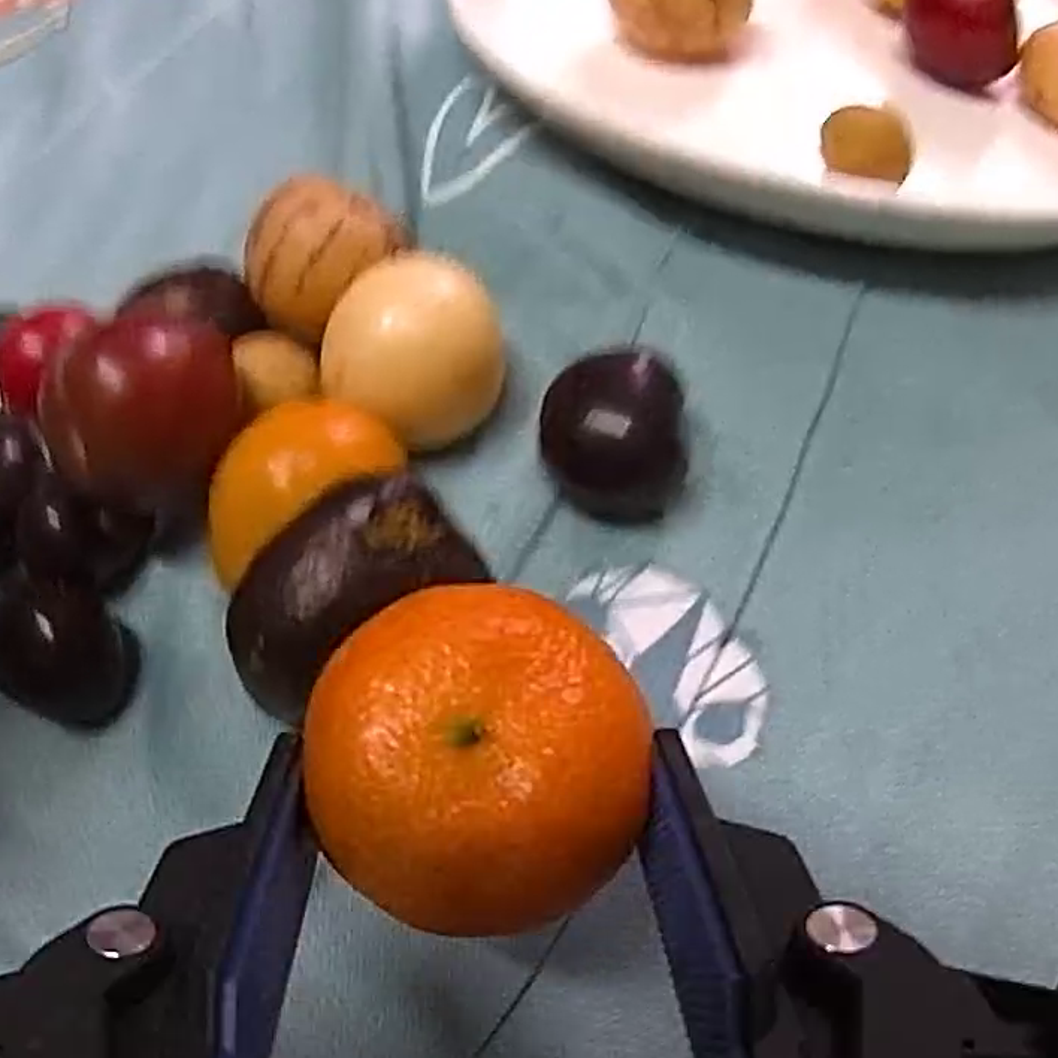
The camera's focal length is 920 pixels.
At a constant speed, which of the dark wrinkly fruit seen at 60,658 or the orange seen at 475,725 would the camera reach sooner if heading straight for it?
A. the orange
B. the dark wrinkly fruit
A. the orange
Suppose a half-photo thumbnail must include the dark wrinkly fruit seen at 60,658. Which half, left or right, should it show?
A. left
B. right
A. left
Suppose the lens faces south horizontally: is the dark wrinkly fruit seen at 60,658 more to the west or east of the image centre?
A. east
B. west
A. east
Suppose someone stood far beyond both objects, looking straight back toward the camera. Which would be farther from them, the dark wrinkly fruit seen at 60,658 or the orange seen at 475,725?
A. the dark wrinkly fruit
B. the orange
B. the orange
